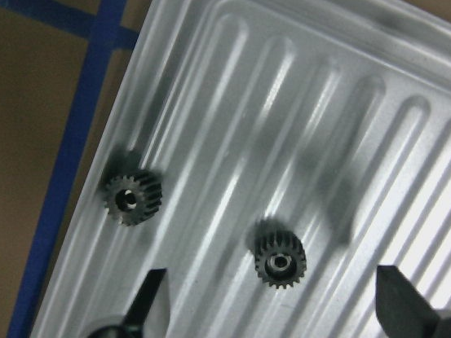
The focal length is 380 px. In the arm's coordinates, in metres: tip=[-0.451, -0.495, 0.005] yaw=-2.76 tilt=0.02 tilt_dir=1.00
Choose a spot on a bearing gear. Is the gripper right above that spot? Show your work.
Bearing gear: pixel (279, 250)
Going straight down, the gripper lands at: (270, 278)
Gap right in the image ≈ 0.004 m
Gap up in the image ≈ 0.012 m
Image right, in the arm's axes = (cos(yaw), sin(yaw)) = (cos(-2.76), sin(-2.76)) = (-0.928, -0.372)
Image up, in the arm's axes = (-sin(yaw), cos(yaw)) = (0.372, -0.928)
Move = gap right × image right + gap up × image up = 0.004 × (-0.928, -0.372) + 0.012 × (0.372, -0.928) = (0.001, -0.013) m
Target = tip + move = (-0.451, -0.495) + (0.001, -0.013) = (-0.450, -0.508) m
Length of the move = √(0.001² + (-0.013)²) = 0.013 m
Lined up (within 0.02 m)? 0.013 < 0.02, so yes
